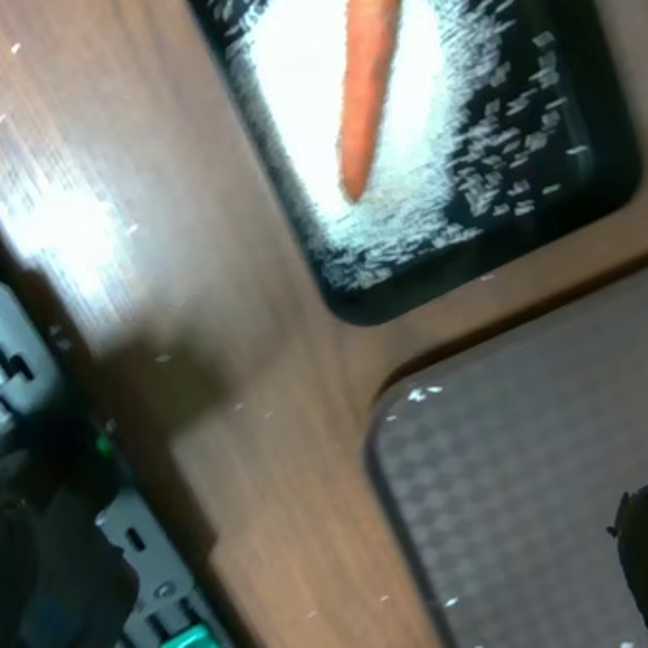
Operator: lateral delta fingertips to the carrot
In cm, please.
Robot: Right by 1.9 cm.
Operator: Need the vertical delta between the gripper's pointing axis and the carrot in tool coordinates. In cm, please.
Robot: Up by 0.6 cm.
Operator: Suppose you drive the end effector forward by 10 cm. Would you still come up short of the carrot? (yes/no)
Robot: Yes.
